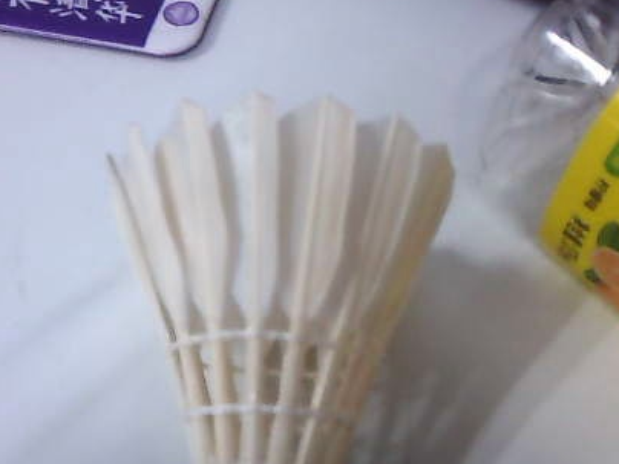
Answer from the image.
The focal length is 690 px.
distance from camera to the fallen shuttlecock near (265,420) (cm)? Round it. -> approximately 11 centimetres
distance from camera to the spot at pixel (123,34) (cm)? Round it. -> approximately 20 centimetres
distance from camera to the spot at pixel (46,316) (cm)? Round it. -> approximately 16 centimetres
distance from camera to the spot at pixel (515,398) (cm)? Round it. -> approximately 15 centimetres
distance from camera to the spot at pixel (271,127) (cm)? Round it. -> approximately 11 centimetres
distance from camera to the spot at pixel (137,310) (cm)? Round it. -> approximately 16 centimetres
